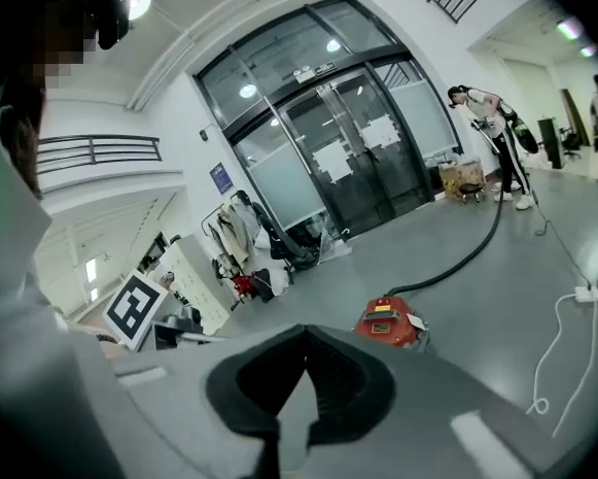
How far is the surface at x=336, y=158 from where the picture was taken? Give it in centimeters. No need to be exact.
223 cm.
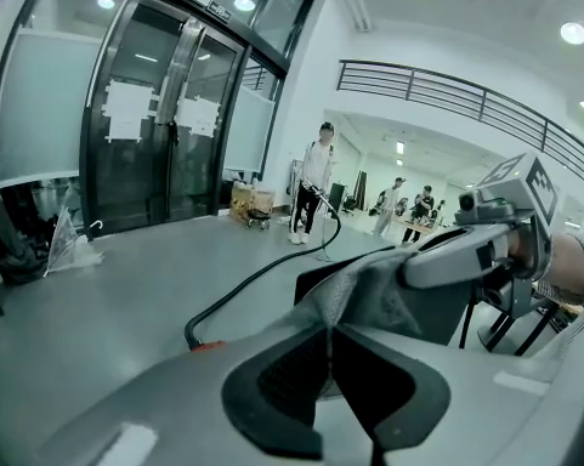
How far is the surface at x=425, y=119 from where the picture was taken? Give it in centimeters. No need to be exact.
269 cm.
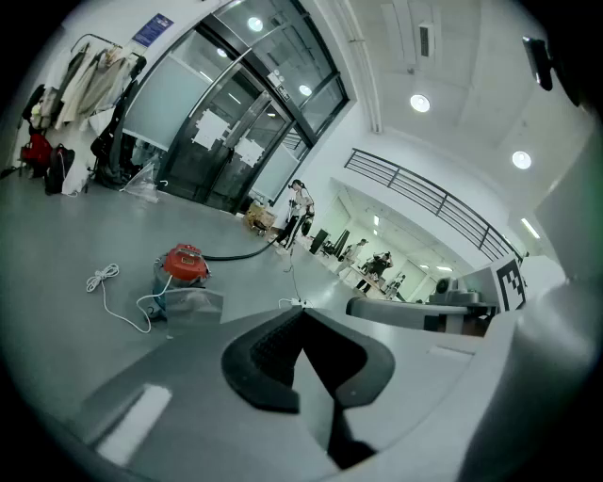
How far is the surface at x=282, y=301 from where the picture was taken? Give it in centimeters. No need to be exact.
152 cm.
